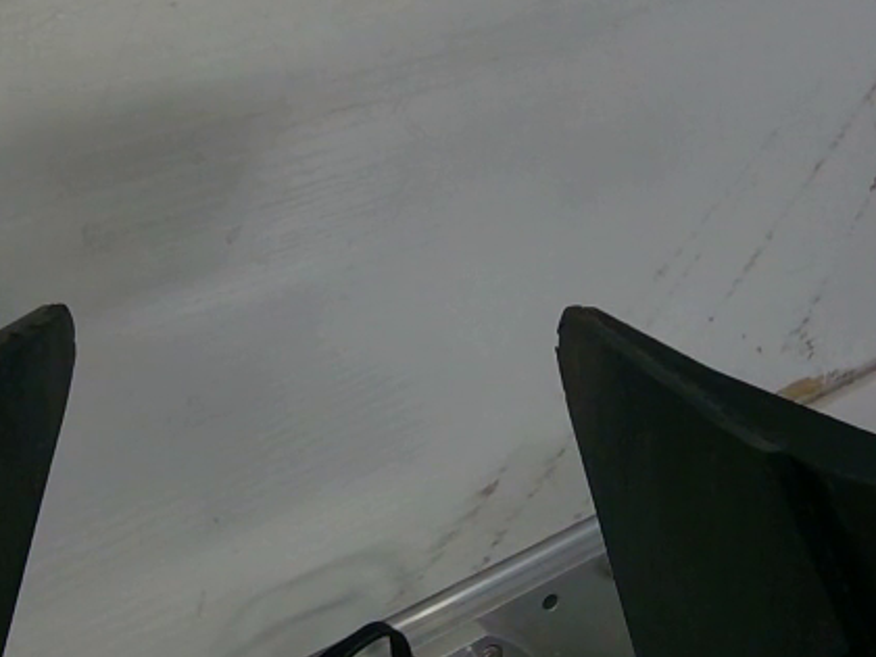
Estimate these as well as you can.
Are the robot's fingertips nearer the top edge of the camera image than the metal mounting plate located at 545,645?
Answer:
Yes.
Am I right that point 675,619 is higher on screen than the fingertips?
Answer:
No.
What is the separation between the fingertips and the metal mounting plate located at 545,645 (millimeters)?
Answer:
157 millimetres from the fingertips.
